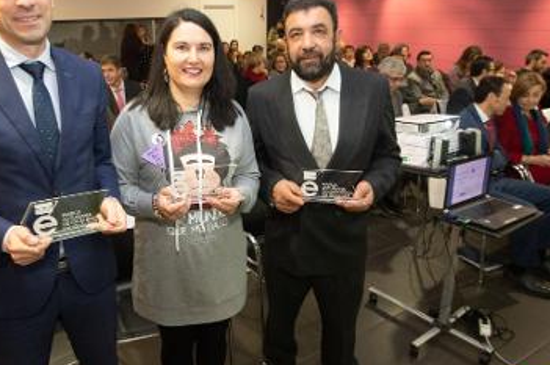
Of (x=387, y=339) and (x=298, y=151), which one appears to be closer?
(x=298, y=151)

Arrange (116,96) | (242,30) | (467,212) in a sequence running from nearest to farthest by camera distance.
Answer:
(467,212)
(116,96)
(242,30)

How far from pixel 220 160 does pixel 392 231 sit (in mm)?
3236

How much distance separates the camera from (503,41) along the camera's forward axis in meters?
8.59

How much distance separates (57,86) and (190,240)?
27.2 inches

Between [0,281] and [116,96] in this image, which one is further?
[116,96]

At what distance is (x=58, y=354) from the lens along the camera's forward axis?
1.85 metres

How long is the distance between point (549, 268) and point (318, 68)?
2.87m

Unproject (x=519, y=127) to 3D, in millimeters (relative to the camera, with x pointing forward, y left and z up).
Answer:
(3793, -1958, 445)

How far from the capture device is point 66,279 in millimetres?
1450

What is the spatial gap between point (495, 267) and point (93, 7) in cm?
968

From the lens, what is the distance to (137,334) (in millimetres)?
2009

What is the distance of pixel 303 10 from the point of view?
5.71 feet

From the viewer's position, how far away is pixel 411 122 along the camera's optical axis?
303 centimetres

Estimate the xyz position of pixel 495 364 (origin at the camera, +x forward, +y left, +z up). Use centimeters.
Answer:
(268, -125, -104)

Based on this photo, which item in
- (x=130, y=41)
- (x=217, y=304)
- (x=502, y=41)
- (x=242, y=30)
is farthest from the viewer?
(x=242, y=30)

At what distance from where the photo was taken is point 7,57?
50.1 inches

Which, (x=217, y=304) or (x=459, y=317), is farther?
(x=459, y=317)

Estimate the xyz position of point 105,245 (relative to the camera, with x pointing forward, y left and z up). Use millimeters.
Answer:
(1539, 601, -221)

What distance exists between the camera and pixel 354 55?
7701mm

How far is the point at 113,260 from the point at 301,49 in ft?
3.53

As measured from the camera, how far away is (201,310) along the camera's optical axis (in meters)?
1.69

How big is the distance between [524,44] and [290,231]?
26.8 ft
